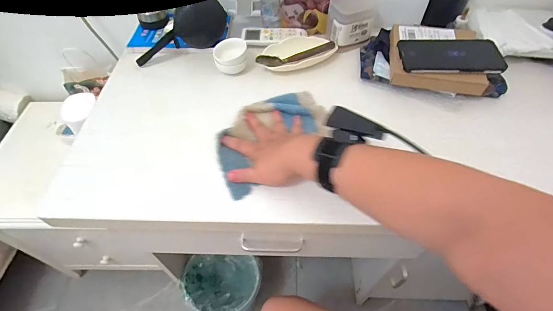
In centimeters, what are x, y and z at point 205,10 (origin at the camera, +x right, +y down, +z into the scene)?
(-13.1, -26.8, 56.2)

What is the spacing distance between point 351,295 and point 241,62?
0.88 metres

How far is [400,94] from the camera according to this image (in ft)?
1.74

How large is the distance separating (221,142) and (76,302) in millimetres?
961

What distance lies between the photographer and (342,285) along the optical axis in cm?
105.4

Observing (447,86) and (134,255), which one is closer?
(447,86)

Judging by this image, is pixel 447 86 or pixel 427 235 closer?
pixel 427 235

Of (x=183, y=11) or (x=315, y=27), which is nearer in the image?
(x=183, y=11)

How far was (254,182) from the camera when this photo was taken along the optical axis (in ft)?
1.37

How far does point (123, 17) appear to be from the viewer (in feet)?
2.38

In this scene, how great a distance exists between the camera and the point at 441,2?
585mm

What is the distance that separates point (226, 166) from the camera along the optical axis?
45.4cm

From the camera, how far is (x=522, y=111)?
1.659 ft

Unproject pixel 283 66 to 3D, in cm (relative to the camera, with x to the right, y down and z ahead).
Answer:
(1.3, -16.5, 56.4)

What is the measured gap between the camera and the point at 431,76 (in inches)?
19.84

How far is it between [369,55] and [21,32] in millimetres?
873

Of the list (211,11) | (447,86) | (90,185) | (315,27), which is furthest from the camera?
(315,27)

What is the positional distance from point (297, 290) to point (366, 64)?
0.82 metres

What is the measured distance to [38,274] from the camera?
1.01 meters

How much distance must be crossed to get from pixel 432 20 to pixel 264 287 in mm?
920

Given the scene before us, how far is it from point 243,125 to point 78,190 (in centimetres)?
25.3

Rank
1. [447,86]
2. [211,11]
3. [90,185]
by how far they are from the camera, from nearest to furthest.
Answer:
[90,185]
[447,86]
[211,11]

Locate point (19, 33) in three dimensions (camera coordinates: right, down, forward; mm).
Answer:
(-665, -316, 788)
